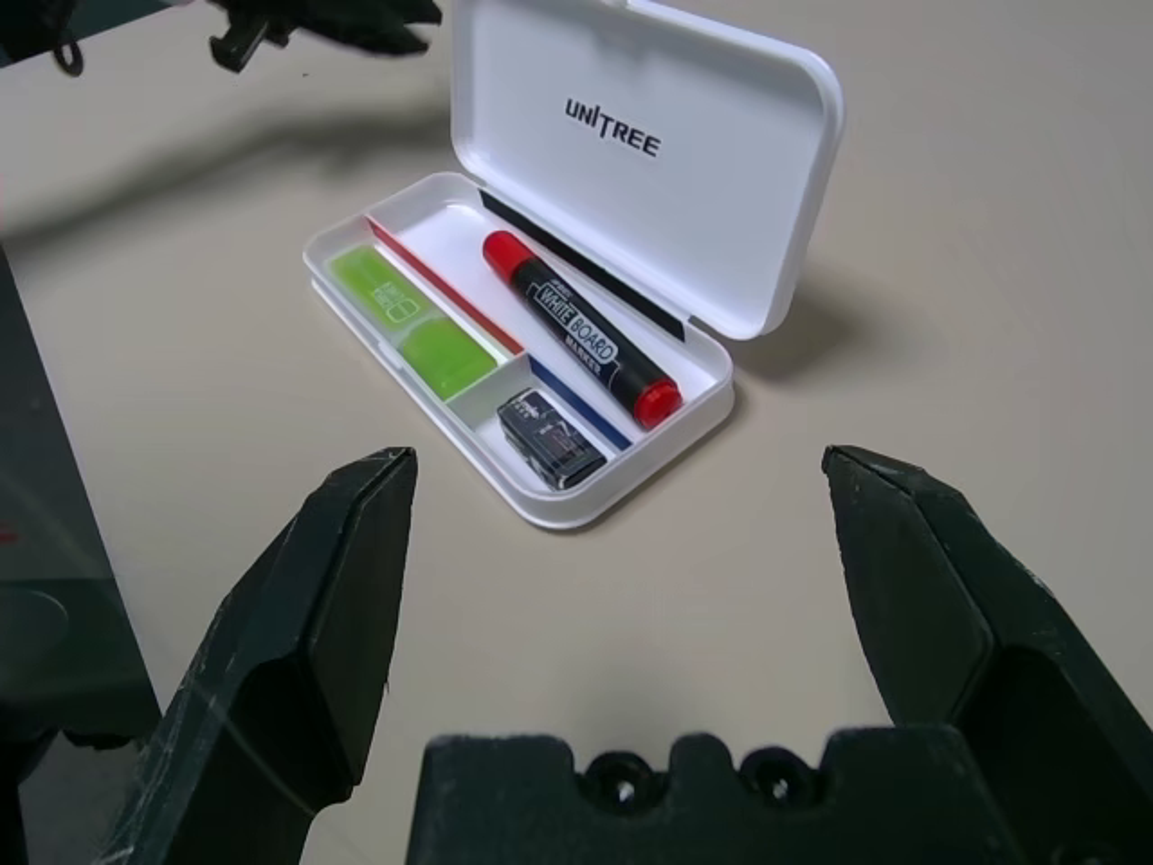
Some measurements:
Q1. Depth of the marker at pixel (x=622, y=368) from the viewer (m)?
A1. 0.231 m

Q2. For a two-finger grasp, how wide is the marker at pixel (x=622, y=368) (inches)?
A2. 0.6 in

